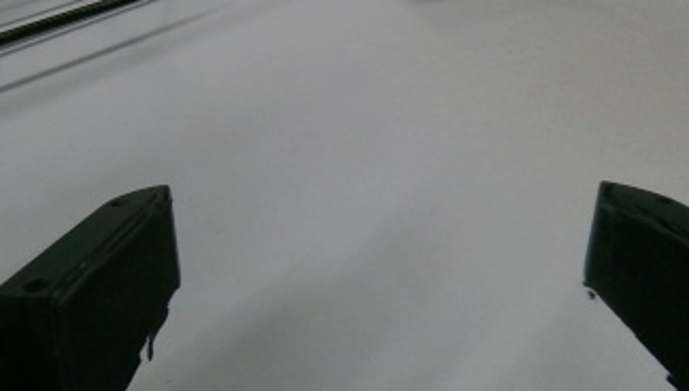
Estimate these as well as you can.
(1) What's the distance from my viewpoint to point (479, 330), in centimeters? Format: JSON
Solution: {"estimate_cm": 14.2}
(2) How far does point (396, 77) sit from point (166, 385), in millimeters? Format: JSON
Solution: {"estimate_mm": 149}
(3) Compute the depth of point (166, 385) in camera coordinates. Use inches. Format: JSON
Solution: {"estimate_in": 4.8}
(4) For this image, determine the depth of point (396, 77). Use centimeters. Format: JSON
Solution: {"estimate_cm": 20.4}
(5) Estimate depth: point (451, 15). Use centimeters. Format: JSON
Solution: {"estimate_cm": 23.7}
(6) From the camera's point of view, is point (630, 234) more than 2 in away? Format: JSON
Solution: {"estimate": true}
